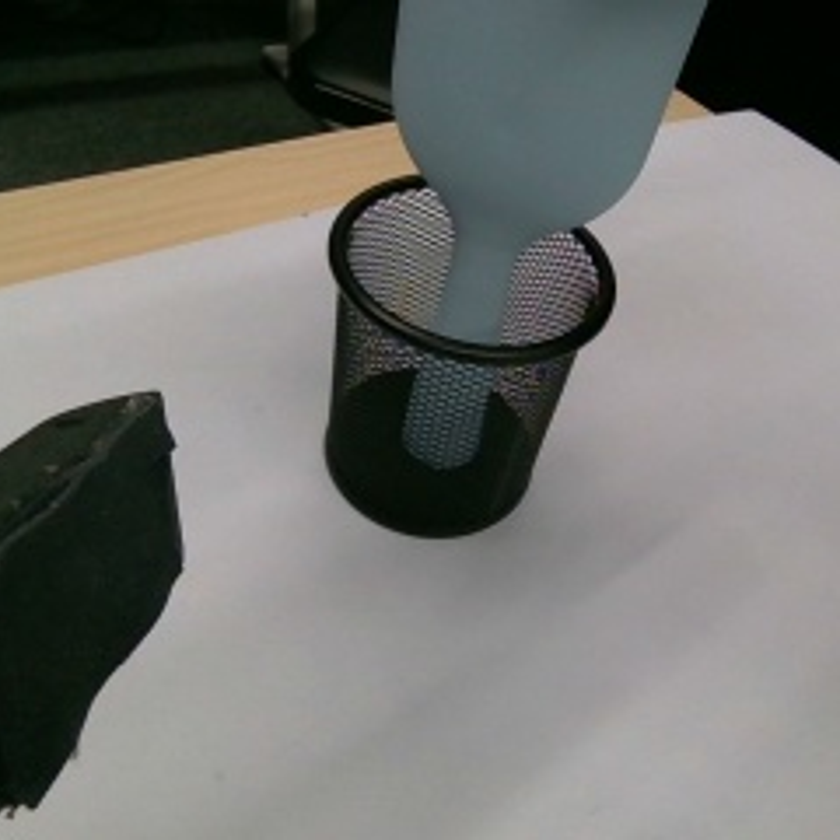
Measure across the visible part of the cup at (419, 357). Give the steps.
True size ≈ 7.3 cm
Edge pixels: (337, 333), (558, 400)
Size in pixels = √((558 − 337)² + (400 − 333)²) = 231 px
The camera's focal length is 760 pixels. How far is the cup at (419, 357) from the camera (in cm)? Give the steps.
Depth = focal length × true size ÷ size in pixels = 760 × 7.3 ÷ 231 = 24.0 cm
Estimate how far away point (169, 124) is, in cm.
156.8
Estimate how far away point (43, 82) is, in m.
1.57
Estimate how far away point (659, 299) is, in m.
0.41
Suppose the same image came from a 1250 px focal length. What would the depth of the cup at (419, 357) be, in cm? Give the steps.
Depth = focal length × true size ÷ size in pixels = 1250 × 7.3 ÷ 231 = 39.5 cm
